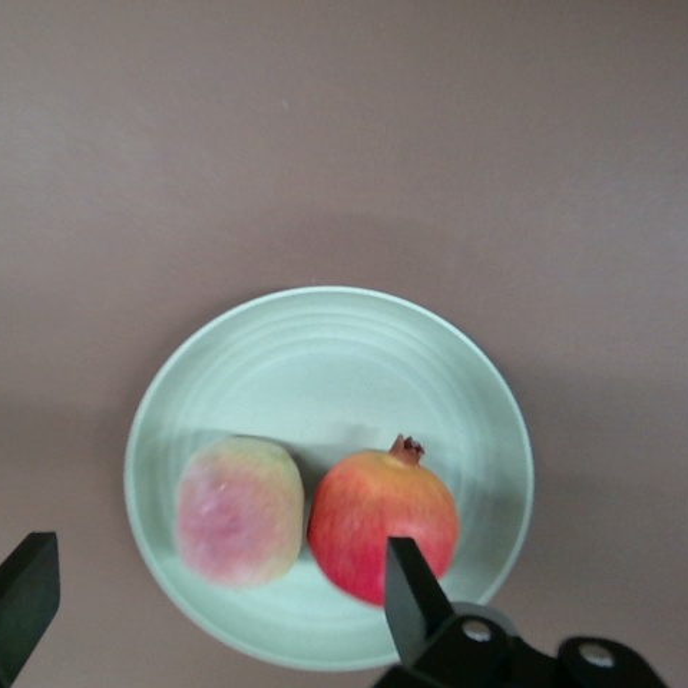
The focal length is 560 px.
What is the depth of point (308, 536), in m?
0.294
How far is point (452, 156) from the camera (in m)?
0.303
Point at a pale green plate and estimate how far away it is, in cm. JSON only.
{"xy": [330, 344], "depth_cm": 31.5}
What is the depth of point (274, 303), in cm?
29.9
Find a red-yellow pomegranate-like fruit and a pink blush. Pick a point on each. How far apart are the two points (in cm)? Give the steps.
Red-yellow pomegranate-like fruit: pixel (381, 522), depth ≈ 26.6 cm
Pink blush: pixel (238, 510), depth ≈ 27.6 cm
Difference in the image plane ≈ 6.9 cm
Depth difference = 27.6 - 26.6 = 1.0 cm
Straight-line distance = sqrt(difference in the image plane^2 + depth difference^2) = sqrt(6.9^2 + 1.0^2) = 7.0 cm
